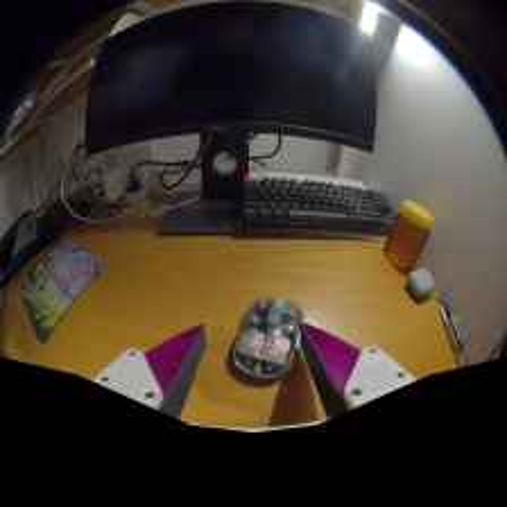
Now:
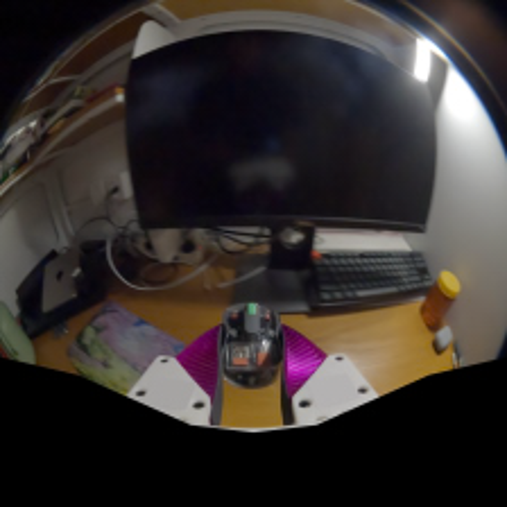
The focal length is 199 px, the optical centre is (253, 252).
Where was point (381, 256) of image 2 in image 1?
[327, 187]
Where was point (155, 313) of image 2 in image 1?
[91, 241]
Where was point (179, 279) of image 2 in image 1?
[120, 214]
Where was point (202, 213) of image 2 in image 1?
[130, 131]
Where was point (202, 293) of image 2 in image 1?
[135, 222]
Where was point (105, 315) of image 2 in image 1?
[54, 250]
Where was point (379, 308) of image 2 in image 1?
[325, 239]
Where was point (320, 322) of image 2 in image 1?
[246, 243]
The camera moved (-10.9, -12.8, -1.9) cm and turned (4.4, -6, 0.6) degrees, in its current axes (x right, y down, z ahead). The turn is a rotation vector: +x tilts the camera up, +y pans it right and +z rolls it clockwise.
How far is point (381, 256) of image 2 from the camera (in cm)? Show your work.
Same point in image 1: (327, 187)
Lens distortion: too large to triangulate
Depth by eye ≈ 41.5 cm
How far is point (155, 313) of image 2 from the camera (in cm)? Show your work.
Same point in image 1: (91, 241)
Lens distortion: too large to triangulate
Depth by eye ≈ 38.0 cm
